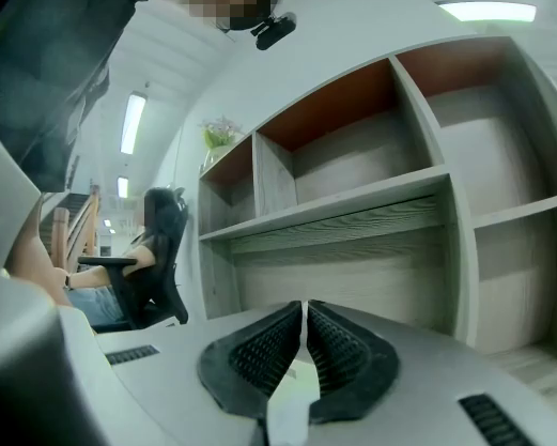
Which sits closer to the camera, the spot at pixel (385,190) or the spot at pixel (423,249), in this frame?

The spot at pixel (385,190)

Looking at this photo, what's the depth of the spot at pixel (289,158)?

16.8 inches

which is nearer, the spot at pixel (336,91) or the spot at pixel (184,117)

The spot at pixel (336,91)

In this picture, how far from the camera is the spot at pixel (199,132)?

41.4 inches

